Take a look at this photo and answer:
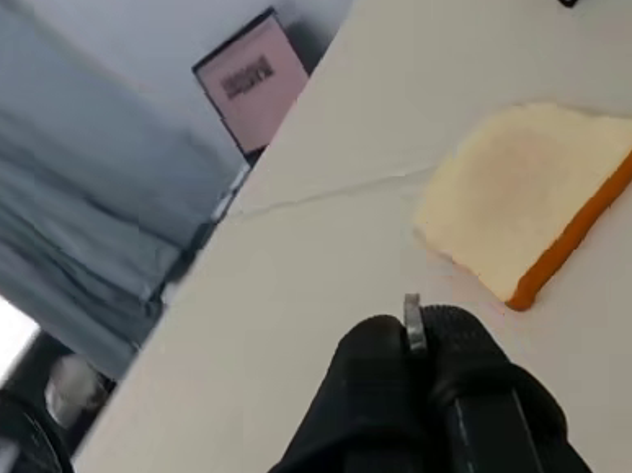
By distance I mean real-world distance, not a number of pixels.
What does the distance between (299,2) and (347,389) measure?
0.984 meters

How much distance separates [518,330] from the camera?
0.959ft

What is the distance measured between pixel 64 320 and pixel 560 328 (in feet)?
4.325

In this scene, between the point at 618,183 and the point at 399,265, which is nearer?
the point at 618,183

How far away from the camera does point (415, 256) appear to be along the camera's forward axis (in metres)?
0.395

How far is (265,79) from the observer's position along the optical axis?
1096 mm

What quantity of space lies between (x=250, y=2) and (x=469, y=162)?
0.751 metres

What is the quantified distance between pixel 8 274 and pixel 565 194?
1316 mm

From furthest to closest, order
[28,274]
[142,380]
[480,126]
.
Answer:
[28,274] > [142,380] > [480,126]

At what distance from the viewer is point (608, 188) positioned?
0.292 metres

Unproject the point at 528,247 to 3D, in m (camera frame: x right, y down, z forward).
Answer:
(0.101, 0.005, 0.302)

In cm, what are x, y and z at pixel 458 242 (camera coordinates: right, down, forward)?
(7.7, 0.3, 34.8)

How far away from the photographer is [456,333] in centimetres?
8.2

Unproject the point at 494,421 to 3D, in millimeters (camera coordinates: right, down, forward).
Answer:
(18, 19, 65)

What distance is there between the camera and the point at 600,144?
1.010ft

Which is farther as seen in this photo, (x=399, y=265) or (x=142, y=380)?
(x=142, y=380)

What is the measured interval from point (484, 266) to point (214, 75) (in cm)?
97.5

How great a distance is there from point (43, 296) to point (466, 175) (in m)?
1.228

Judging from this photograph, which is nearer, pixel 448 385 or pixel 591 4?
pixel 448 385

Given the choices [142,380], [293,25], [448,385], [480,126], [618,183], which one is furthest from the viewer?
[293,25]

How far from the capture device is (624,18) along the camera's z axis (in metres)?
0.372

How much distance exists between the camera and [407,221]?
0.426 m

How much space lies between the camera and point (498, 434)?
2.49 inches
